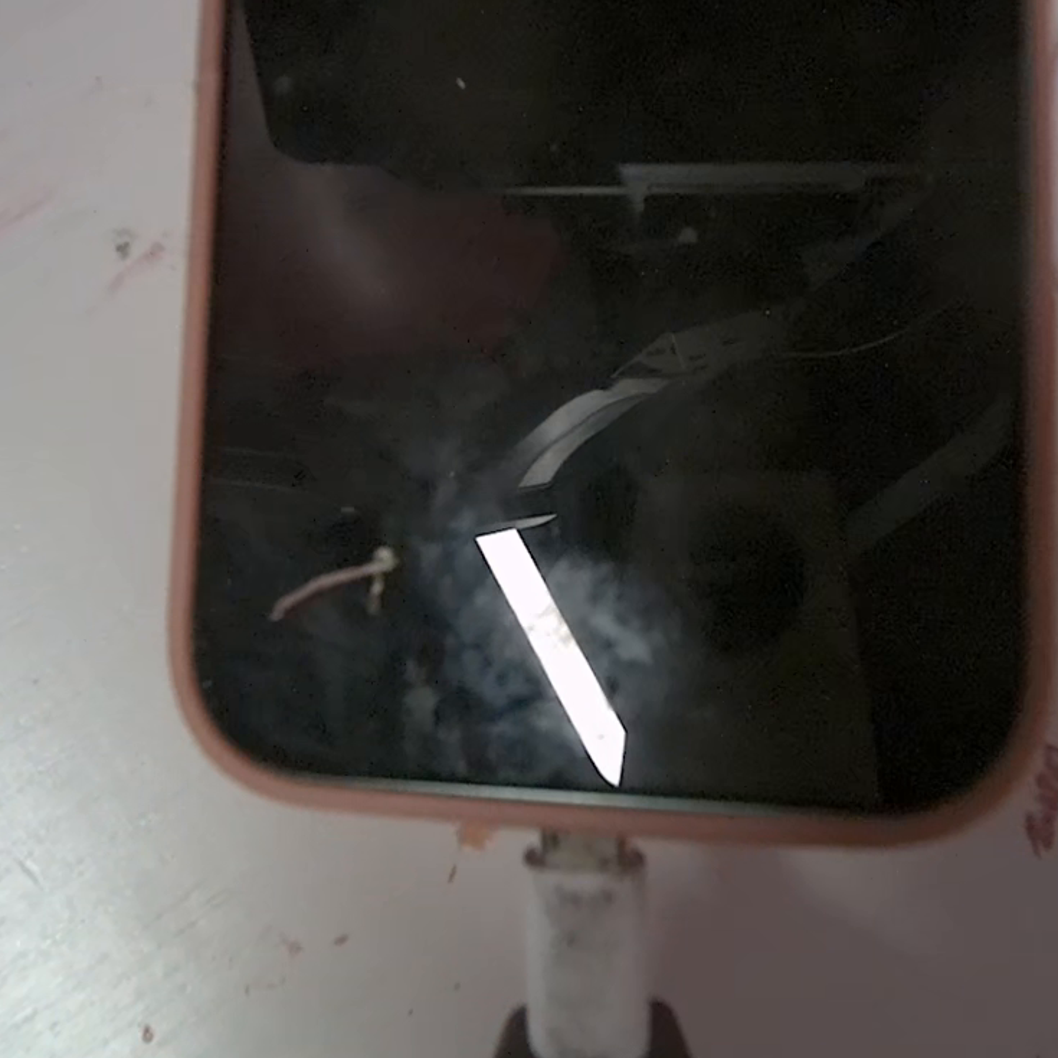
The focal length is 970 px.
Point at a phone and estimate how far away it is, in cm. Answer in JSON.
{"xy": [619, 481], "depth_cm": 8.0}
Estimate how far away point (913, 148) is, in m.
0.079
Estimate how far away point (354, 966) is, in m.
0.127
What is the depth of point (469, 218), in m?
0.082
